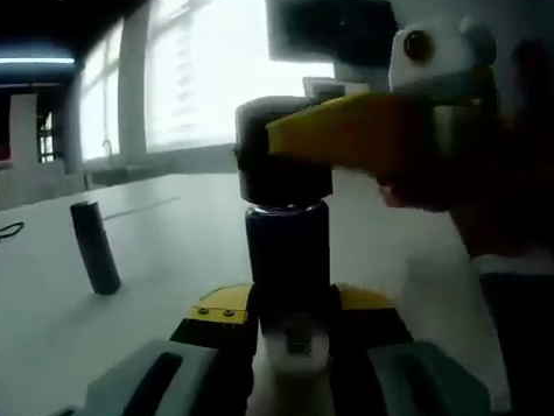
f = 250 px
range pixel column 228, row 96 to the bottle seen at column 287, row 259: 162.2 cm
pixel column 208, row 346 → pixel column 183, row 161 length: 193.7 cm
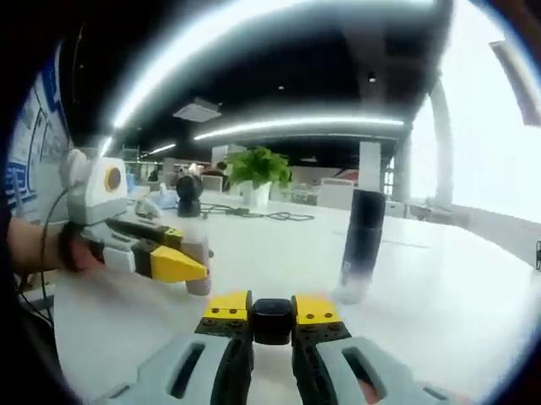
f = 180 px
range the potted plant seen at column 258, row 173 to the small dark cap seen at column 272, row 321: 79.0 cm
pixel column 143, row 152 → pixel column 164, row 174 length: 115.4 cm
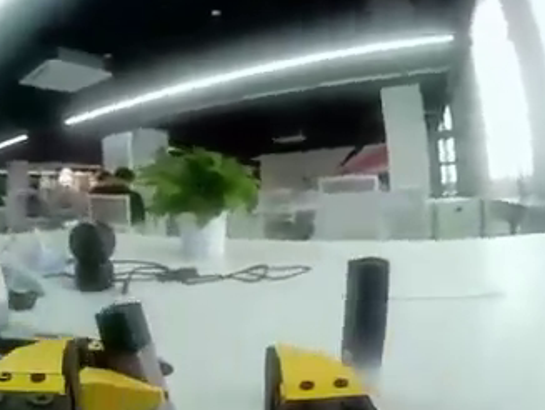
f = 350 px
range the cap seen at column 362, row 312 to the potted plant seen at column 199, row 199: 72.3 cm
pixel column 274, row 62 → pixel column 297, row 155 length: 161.8 cm
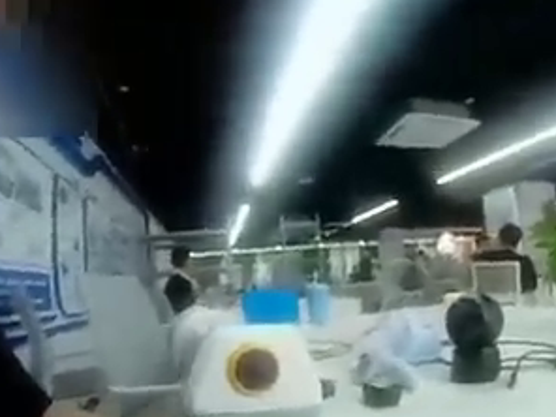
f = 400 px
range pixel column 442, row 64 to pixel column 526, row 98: 108.7 cm
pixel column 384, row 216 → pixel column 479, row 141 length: 163.7 cm
